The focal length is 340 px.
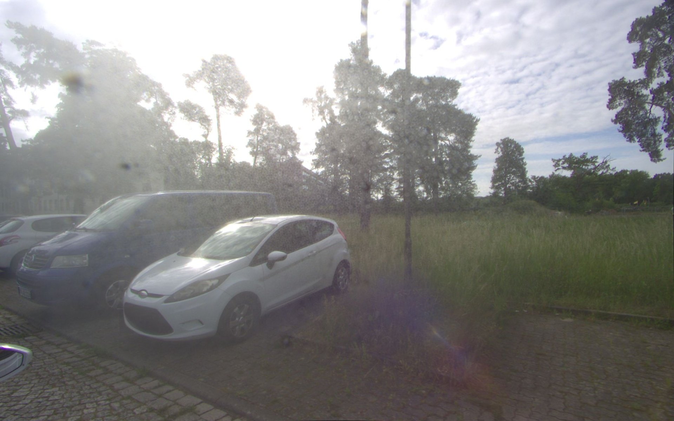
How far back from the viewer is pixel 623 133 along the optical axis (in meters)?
36.7

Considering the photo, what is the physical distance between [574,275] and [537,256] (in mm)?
1272

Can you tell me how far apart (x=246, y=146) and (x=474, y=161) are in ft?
139

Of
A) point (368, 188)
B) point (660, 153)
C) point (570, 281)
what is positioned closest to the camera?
point (570, 281)

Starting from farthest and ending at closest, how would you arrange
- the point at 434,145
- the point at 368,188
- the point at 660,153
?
the point at 434,145 > the point at 660,153 > the point at 368,188

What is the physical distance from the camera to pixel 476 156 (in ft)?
146

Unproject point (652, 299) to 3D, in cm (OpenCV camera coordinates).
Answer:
(464, 116, 508)

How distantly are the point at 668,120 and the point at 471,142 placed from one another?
1901 centimetres

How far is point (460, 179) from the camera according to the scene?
151 feet

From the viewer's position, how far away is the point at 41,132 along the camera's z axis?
990 inches

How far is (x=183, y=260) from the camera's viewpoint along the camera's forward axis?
15.0ft

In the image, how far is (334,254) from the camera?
6.08 metres

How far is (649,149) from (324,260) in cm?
4408

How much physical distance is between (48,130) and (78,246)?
1074 inches

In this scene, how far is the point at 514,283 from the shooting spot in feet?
19.6

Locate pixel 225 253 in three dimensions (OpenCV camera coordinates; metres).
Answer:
(-1.52, 0.49, 4.71)

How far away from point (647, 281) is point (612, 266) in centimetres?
65

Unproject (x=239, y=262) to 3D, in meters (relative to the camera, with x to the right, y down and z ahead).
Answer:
(-1.23, 0.56, 4.33)

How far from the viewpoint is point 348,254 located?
6.49 meters

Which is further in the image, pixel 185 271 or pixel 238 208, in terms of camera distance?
pixel 238 208

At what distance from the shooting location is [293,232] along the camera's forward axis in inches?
224

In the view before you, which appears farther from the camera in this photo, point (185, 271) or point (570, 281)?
point (570, 281)

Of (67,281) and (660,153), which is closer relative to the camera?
(67,281)
